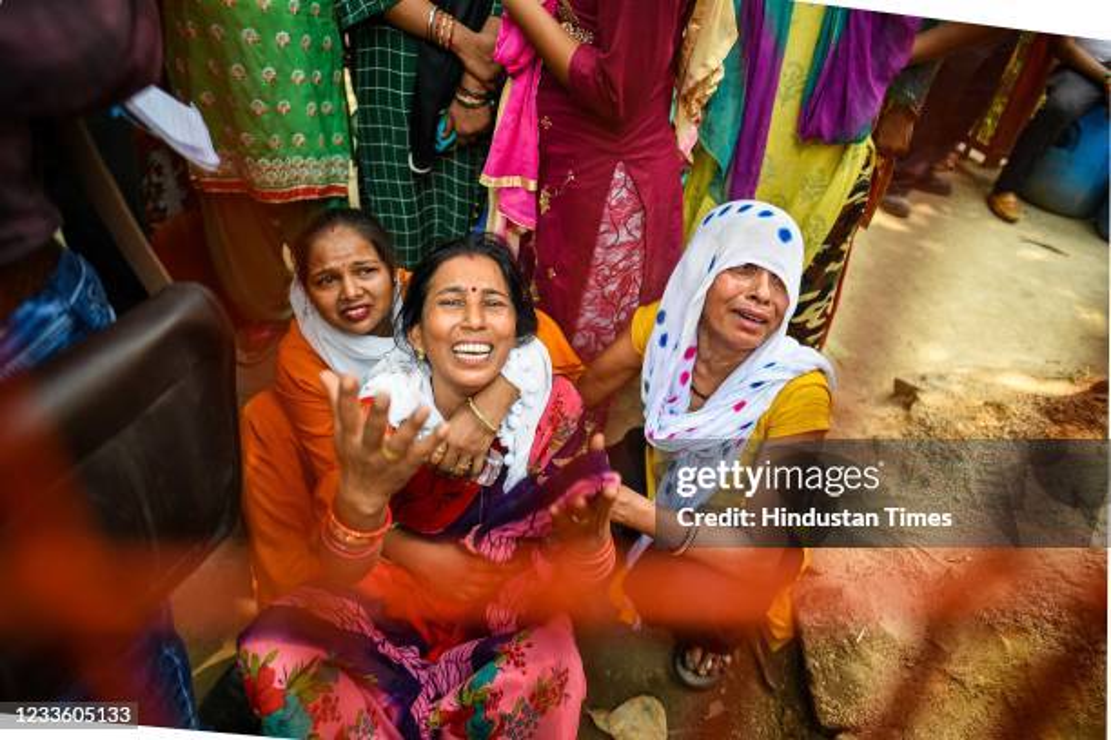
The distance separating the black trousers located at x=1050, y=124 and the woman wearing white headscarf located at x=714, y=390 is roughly 2.26m.
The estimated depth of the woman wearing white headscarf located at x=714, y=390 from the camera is 1.75m.
